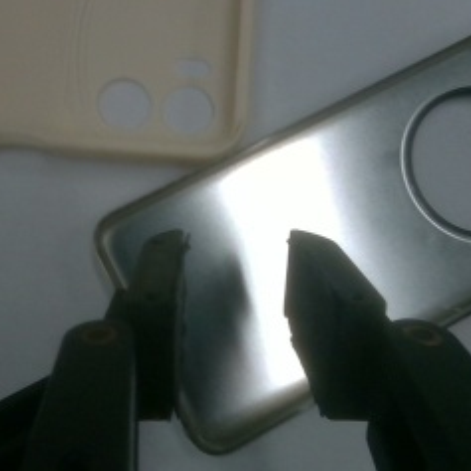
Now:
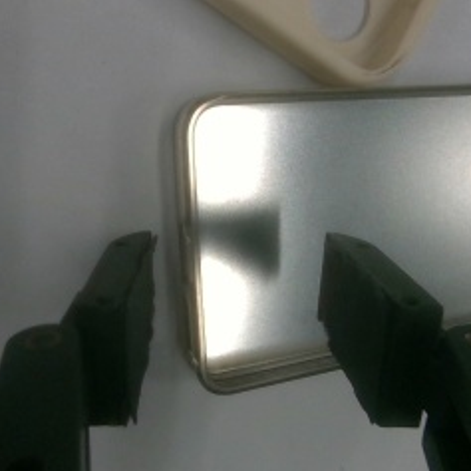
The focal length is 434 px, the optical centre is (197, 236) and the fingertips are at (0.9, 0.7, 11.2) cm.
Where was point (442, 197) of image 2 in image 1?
[365, 201]
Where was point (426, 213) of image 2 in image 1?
[357, 219]
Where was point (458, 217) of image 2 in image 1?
[390, 211]
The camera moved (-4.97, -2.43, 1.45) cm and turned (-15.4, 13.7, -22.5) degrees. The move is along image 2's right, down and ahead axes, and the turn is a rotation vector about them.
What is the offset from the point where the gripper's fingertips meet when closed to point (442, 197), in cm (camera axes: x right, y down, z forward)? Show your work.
Match in image 1: (365, 201)
Lens distortion: small
Without the rotation = (365, 201) rotated by (15.4, -13.7, 22.5) degrees = (283, 134)
Parallax in x = 283 - 442 = -159 px
Pixels from centre = 283 - 197 = 86 px
Depth = (focal length * move right - pixels from centre * move ahead) / parallax = (434 * (-4.97) - 86 * 1.45) / (-159) = (-2156.98 - 124.7) / (-159) = -2281.68 / (-159) = 14.4 cm
Right of the camera = (x - centre x) * depth / focal length = (442 - 197) * 14.4 / 434 = 8.1 cm
Down from the camera = (y - centre y) * depth / focal length = (197 - 236) * 14.4 / 434 = -1.3 cm
From the fingertips = (right, down, depth) - fingertips = (8.1, -1.3, 14.4) - (0.9, 0.7, 11.2) = (7.2, -2.0, 3.2) cm
Between the fingers? no
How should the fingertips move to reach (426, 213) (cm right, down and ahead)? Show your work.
Match in image 1: (357, 219)
Lens distortion: small
Without the rotation = (357, 219) rotated by (15.4, -13.7, 22.5) degrees = (269, 147)
Parallax in x = 269 - 426 = -157 px
Pixels from centre = 269 - 197 = 72 px
Depth = (focal length * move right - pixels from centre * move ahead) / parallax = (434 * (-4.97) - 72 * 1.45) / (-157) = (-2156.98 - 104.4) / (-157) = -2261.38 / (-157) = 14.4 cm
Right of the camera = (x - centre x) * depth / focal length = (426 - 197) * 14.4 / 434 = 7.6 cm
Down from the camera = (y - centre y) * depth / focal length = (213 - 236) * 14.4 / 434 = -0.8 cm
From the fingertips = (right, down, depth) - fingertips = (7.6, -0.8, 14.4) - (0.9, 0.7, 11.2) = (6.7, -1.5, 3.2) cm
Between the fingers? no
